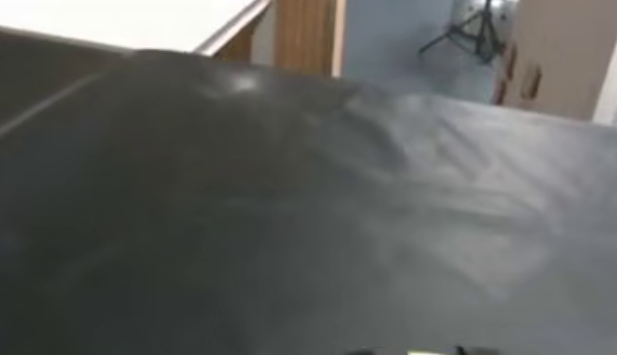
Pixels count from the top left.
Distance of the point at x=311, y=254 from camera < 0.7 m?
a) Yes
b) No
a)
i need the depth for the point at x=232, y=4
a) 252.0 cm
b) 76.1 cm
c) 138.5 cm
b)
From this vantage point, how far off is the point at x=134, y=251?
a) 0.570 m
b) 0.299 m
b)
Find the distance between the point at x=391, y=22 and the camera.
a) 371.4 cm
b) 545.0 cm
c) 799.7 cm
a)
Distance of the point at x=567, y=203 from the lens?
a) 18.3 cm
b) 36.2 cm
b)
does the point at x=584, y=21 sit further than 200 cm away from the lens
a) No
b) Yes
a)
